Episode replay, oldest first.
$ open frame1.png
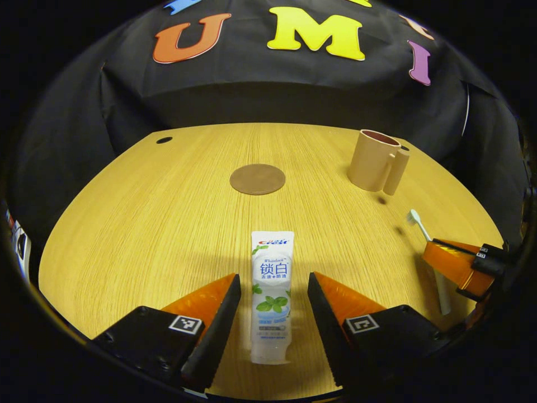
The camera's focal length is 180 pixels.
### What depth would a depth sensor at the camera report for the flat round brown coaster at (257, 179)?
Estimated at 308 millimetres.

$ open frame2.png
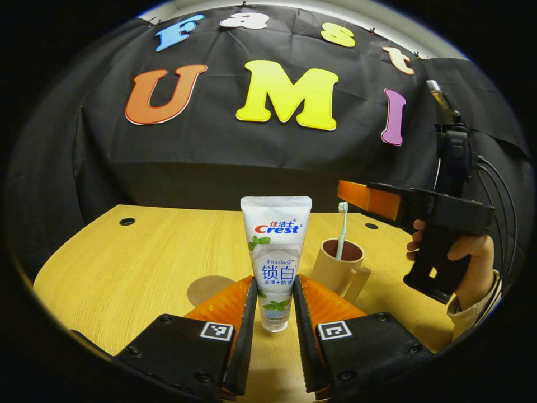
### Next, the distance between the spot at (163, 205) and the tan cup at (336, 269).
About 582 millimetres apart.

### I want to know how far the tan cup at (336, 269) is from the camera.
It's about 219 millimetres away.

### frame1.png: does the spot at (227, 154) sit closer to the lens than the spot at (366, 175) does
no

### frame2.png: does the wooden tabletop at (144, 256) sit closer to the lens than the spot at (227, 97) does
yes

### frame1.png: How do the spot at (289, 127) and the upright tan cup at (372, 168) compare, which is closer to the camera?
Going with the upright tan cup at (372, 168).

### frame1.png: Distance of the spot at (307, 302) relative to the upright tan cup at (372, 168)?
242 millimetres

